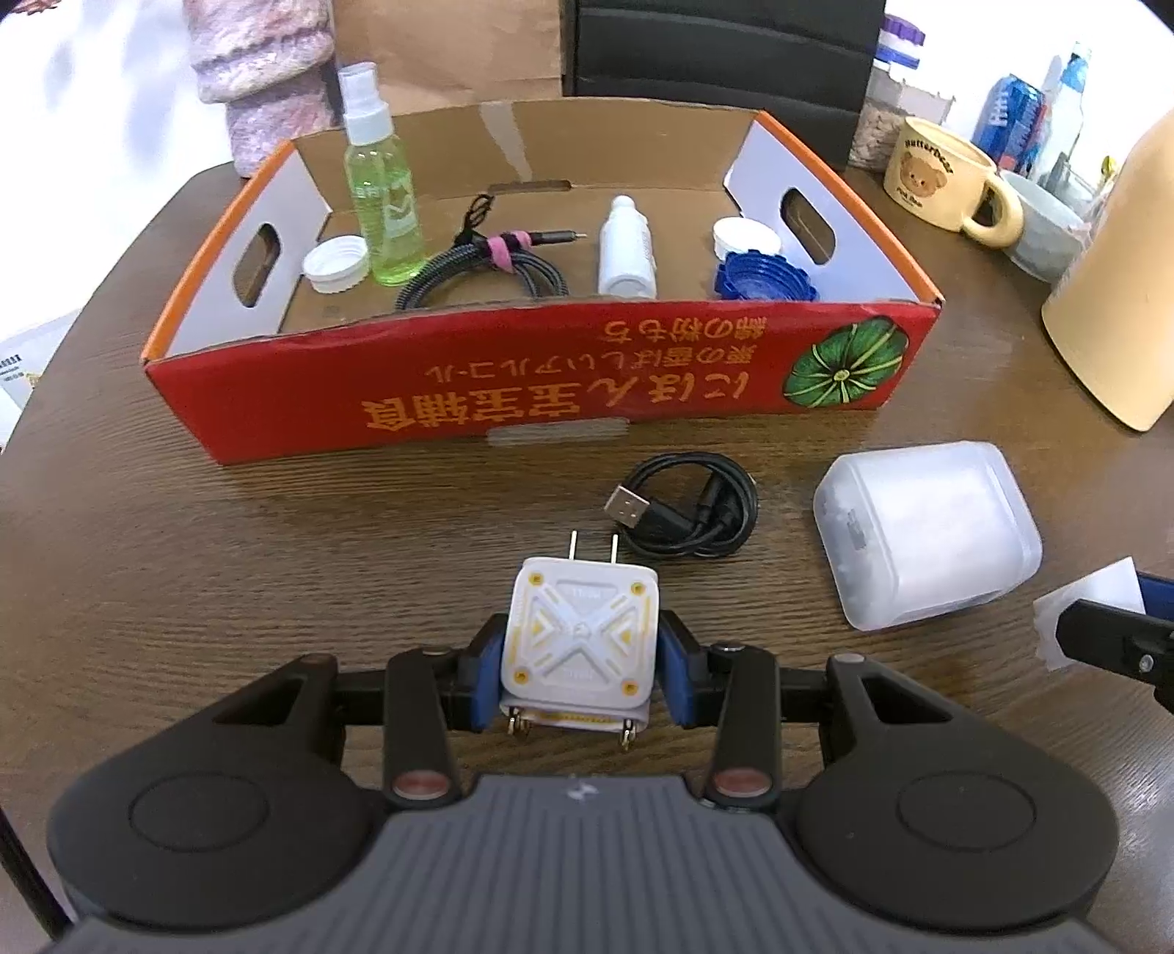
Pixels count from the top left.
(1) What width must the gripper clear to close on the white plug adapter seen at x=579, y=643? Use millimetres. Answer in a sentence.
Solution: The span of the white plug adapter seen at x=579, y=643 from edge to edge is 38 mm.
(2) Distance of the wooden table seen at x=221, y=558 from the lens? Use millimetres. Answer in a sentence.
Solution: Relative to the camera, the wooden table seen at x=221, y=558 sits at a depth of 194 mm.
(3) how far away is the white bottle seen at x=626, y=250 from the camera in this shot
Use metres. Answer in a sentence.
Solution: From where the picture was taken, the white bottle seen at x=626, y=250 is about 0.260 m away.
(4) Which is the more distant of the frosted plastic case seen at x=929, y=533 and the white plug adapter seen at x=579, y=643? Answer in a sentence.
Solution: Comparing the white plug adapter seen at x=579, y=643 and the frosted plastic case seen at x=929, y=533, the more distant object is the frosted plastic case.
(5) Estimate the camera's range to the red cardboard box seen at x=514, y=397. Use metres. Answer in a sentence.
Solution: Relative to the camera, the red cardboard box seen at x=514, y=397 sits at a depth of 0.206 m.
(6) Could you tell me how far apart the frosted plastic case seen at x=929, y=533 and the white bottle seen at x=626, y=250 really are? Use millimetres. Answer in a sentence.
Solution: The 3D distance between the frosted plastic case seen at x=929, y=533 and the white bottle seen at x=626, y=250 comes to 194 mm.
